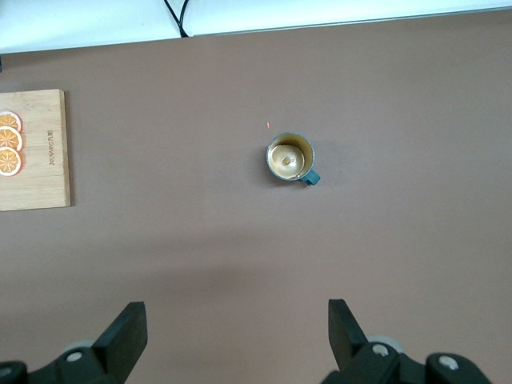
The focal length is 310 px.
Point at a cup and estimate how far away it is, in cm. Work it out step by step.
Location: (290, 154)
Opposite edges: (284, 133), (296, 179)
Apparent size = √((296 - 284)² + (179 - 133)²) = 48 px
True size ≈ 9.4 cm
Distance = focal length · true size / apparent size = 310 · 9.4 / 48 = 60.7 cm
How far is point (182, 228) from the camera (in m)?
0.62
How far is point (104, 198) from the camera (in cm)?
62.4
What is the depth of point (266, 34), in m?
0.62
